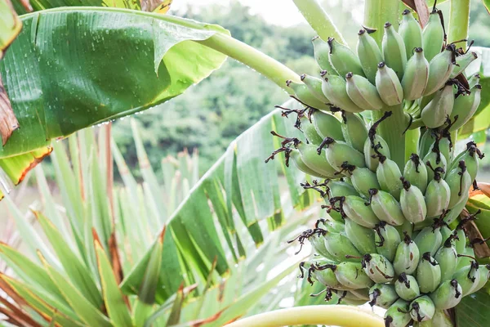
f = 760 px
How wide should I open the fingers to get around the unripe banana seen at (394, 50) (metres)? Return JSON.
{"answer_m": 0.04}
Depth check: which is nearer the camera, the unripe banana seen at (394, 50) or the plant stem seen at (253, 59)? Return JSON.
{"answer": "unripe banana"}
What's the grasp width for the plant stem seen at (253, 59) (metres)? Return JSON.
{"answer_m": 0.04}
